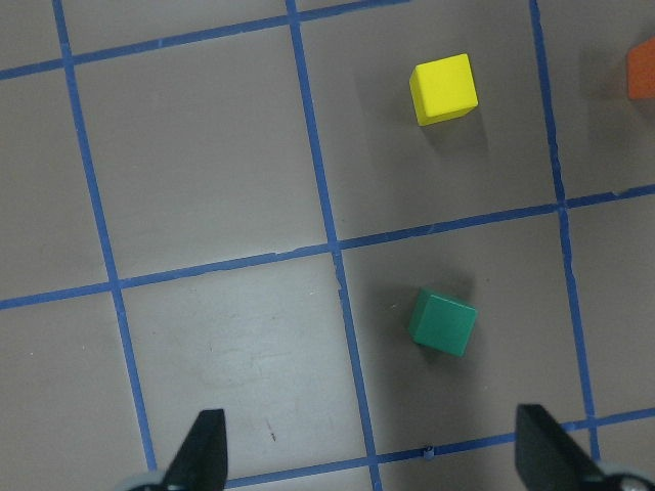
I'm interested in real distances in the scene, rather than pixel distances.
- the spot at pixel (x=536, y=351)–the spot at pixel (x=61, y=265) distance: 51.8 cm
- depth of the spot at pixel (x=291, y=276): 50.6 cm
- the spot at pixel (x=159, y=311) camera range: 51.1 cm
- the spot at pixel (x=499, y=39) depth (from camera): 48.6 cm
- estimated depth of the spot at pixel (x=61, y=265): 50.9 cm
- the spot at pixel (x=262, y=453) z distance from camera: 52.1 cm
